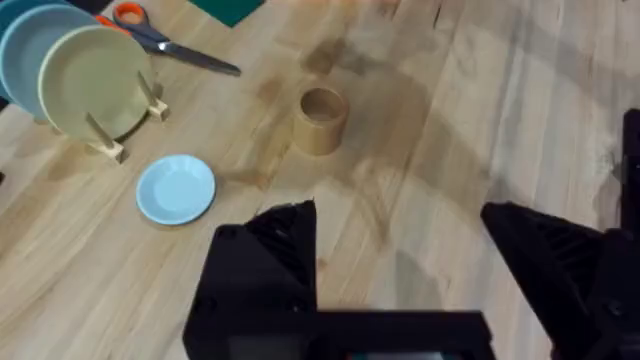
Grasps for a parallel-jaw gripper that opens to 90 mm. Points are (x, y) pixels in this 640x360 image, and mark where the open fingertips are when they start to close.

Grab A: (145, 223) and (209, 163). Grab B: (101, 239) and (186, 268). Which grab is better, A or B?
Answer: A

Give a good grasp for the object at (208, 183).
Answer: [[138, 214], [216, 169]]

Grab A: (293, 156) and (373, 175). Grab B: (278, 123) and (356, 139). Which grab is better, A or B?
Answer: B

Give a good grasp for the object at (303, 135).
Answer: [[284, 116], [353, 126]]

